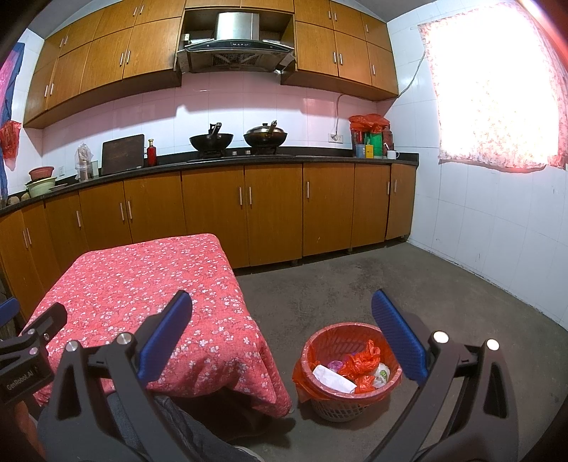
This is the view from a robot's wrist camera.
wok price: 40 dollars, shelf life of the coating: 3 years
How much distance separates the camera from the spot at pixel [111, 118]? (Unit: centimeters) Format: JSON
Answer: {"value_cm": 126.1}
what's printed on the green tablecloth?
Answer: the tablecloth is red, with a white floral pattern
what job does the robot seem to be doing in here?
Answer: it's hard to say for sure, but it may be picking up or throwing away trash.
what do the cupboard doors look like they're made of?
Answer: they look like they're made of brown wood.
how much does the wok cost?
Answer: 40 dollars
The bin seen at [321, 343] — depth? (Unit: centimeters) Format: JSON
Answer: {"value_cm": 58.5}
